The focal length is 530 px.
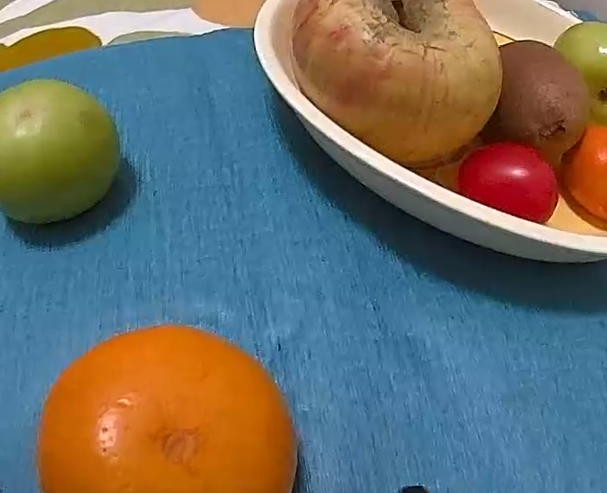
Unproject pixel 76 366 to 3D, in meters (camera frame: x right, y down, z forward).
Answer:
(-0.049, 0.025, 0.104)

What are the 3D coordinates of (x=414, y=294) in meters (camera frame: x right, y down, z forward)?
(0.036, 0.014, 0.169)

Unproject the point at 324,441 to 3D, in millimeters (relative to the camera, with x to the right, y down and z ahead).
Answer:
(7, 52, 137)

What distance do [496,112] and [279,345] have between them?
0.369 feet

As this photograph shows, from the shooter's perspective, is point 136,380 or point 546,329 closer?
point 136,380

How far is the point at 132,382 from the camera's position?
9.8 centimetres

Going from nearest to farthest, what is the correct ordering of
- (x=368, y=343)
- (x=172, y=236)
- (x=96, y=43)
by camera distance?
(x=368, y=343), (x=172, y=236), (x=96, y=43)

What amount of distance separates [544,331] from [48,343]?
162 mm

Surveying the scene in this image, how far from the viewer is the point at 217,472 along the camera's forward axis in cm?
9.2

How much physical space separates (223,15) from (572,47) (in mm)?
522

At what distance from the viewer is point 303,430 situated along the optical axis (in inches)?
5.46

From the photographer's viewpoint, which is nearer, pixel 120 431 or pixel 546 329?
pixel 120 431

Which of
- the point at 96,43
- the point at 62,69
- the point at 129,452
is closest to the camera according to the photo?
the point at 129,452

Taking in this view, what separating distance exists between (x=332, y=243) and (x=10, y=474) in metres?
0.125

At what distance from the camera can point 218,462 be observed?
0.093m

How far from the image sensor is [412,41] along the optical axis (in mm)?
150

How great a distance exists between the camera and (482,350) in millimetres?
159

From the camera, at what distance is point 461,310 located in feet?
0.549

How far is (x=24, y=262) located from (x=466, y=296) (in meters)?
0.152

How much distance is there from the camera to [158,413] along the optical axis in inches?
3.71

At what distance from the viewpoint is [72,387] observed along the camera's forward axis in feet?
0.325

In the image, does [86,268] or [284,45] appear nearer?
[86,268]

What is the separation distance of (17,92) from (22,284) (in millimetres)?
67
